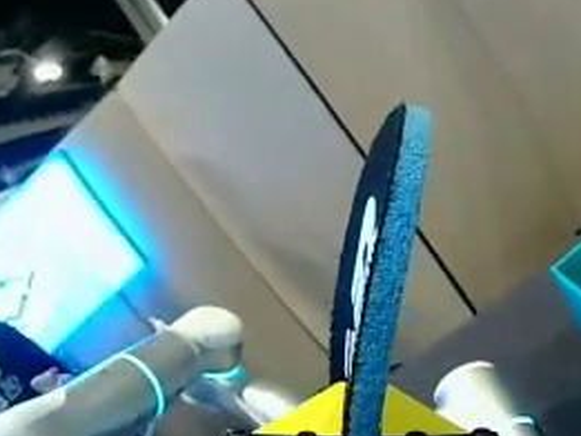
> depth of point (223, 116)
179 centimeters
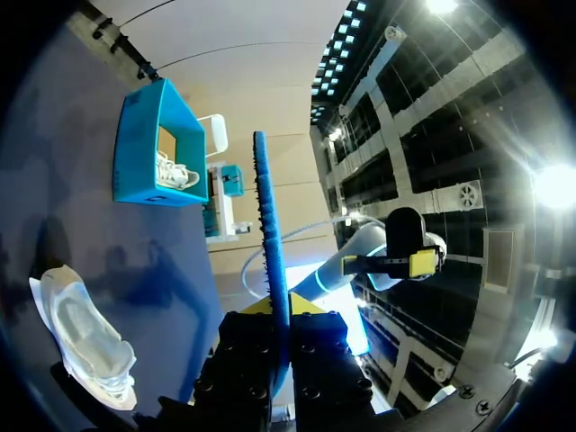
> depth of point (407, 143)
371 centimeters
